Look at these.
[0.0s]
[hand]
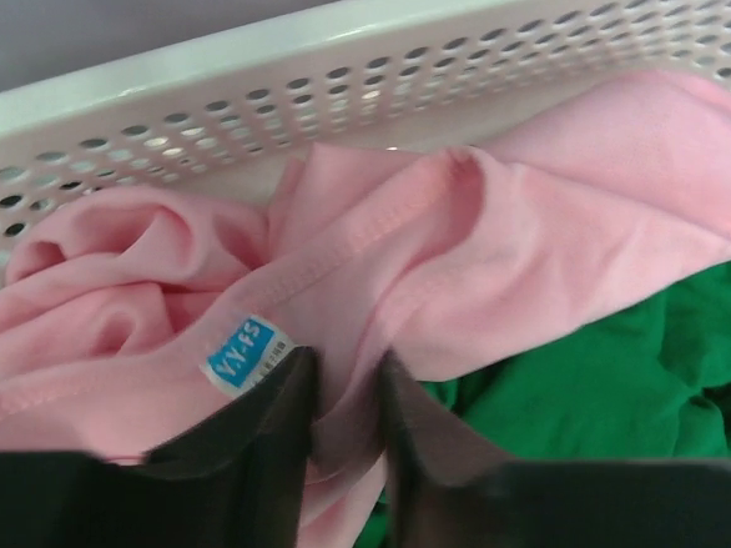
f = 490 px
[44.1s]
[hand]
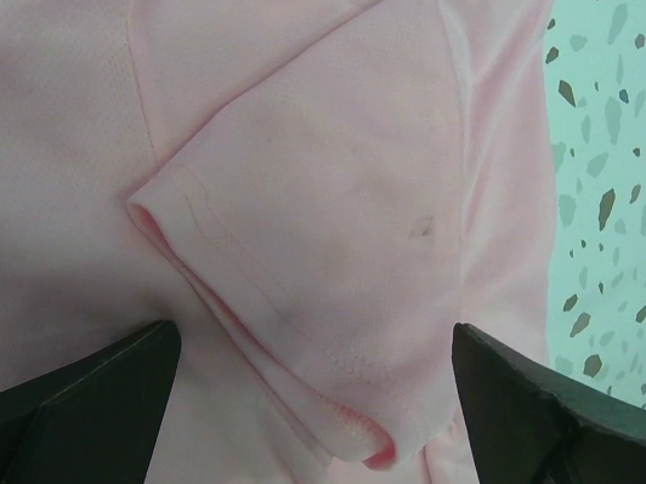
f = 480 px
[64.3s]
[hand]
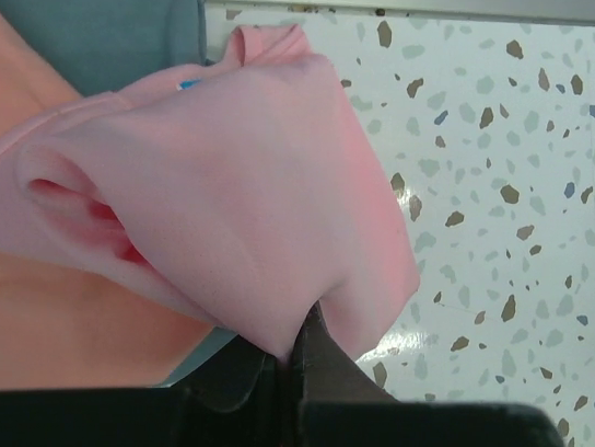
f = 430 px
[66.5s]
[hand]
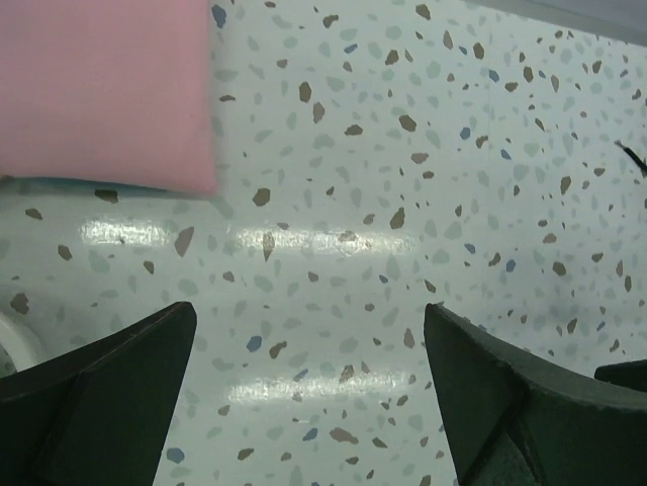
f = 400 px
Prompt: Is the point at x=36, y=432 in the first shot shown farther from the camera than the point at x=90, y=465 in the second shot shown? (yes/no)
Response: yes

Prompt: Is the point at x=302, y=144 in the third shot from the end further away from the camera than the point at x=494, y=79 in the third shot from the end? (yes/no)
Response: no

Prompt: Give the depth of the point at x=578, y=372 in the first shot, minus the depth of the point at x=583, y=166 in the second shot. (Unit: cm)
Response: -10.6

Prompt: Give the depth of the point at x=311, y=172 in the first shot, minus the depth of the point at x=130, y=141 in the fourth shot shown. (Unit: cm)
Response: -12.5

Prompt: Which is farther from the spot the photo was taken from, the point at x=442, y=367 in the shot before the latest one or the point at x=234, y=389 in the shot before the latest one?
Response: point at x=442, y=367 in the shot before the latest one

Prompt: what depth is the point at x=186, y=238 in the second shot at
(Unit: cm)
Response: 14.0

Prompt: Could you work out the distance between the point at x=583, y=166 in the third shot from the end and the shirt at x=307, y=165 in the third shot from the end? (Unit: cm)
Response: 17.9

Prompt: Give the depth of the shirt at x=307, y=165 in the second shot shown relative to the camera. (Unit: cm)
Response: 15.3

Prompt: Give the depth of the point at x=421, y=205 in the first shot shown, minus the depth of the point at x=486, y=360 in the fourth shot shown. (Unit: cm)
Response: 5.1

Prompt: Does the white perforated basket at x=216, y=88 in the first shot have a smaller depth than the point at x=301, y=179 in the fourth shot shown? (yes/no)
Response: yes

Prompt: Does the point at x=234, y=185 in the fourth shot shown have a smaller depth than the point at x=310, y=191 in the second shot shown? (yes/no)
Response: no

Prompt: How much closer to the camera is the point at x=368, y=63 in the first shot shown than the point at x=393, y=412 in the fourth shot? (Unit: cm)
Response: 26.5

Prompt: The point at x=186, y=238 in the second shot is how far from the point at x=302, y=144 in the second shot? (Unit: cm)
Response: 4.6

